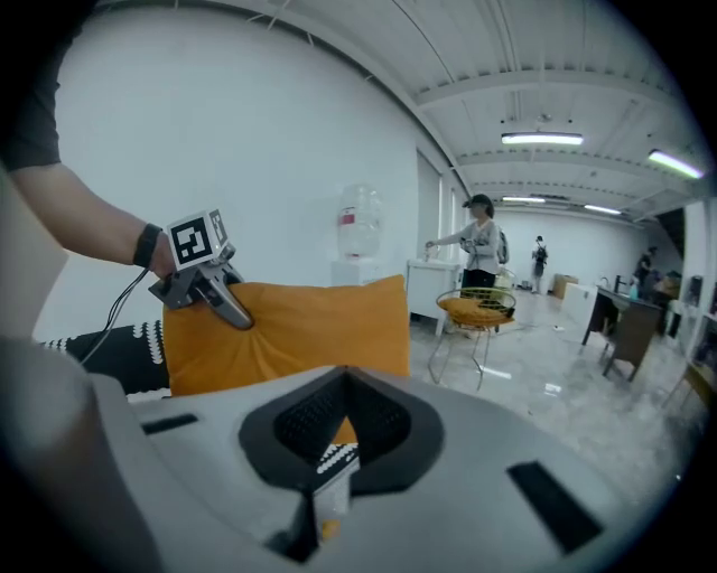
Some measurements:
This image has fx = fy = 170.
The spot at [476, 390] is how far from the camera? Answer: 901 mm.
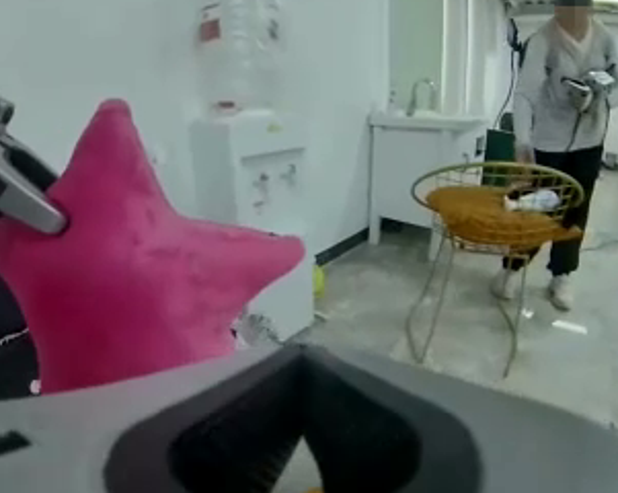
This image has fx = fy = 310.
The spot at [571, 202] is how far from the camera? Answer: 729 mm.
